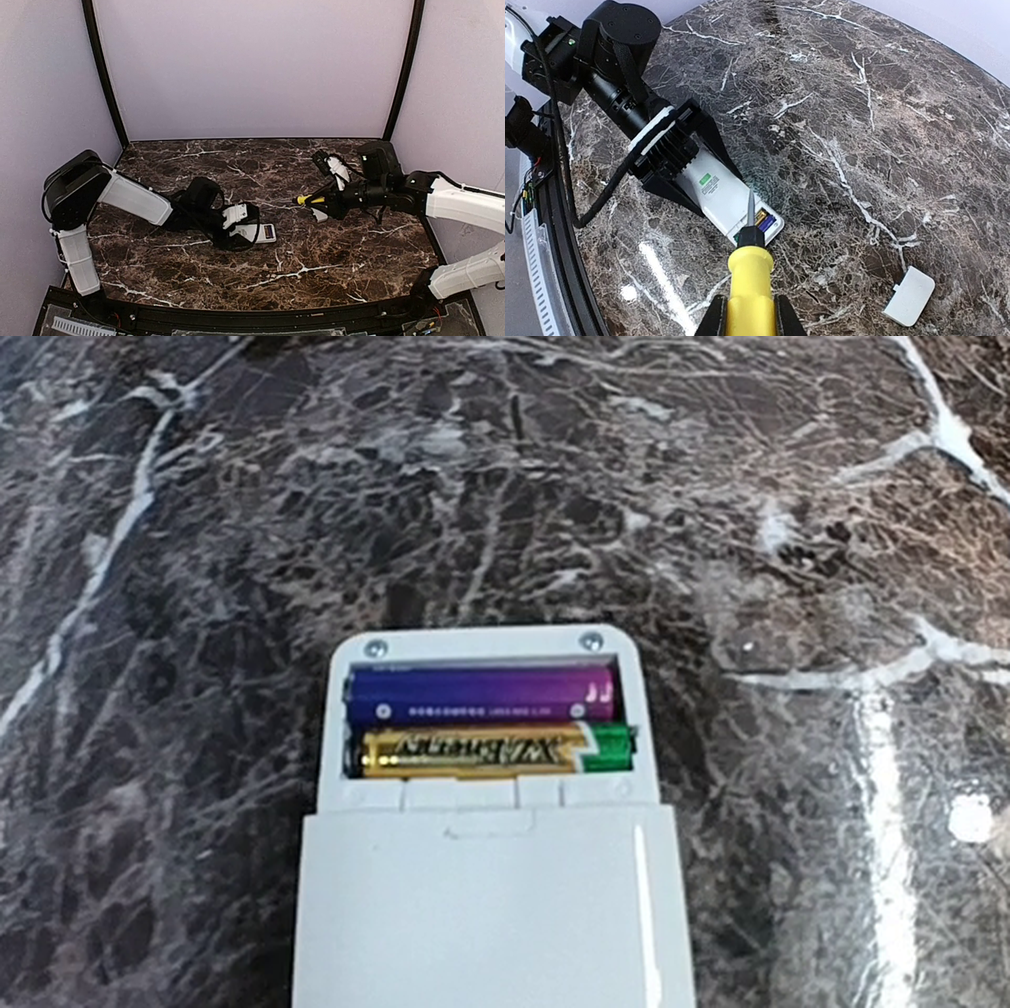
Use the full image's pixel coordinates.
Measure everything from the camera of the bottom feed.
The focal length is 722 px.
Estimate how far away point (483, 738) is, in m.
0.112
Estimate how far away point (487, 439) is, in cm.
16.5
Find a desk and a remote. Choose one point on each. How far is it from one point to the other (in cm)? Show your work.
Desk: pixel (878, 517), depth ≈ 14.3 cm
Remote: pixel (487, 1000), depth ≈ 8.8 cm
Offset across the image ≈ 12.1 cm
Depth offset = 14.3 − 8.8 = 5.5 cm
Straight-line distance = √(offset across the image² + depth offset²) = √(12.1² + 5.5²) = 13.3 cm
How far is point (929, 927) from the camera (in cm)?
10.6
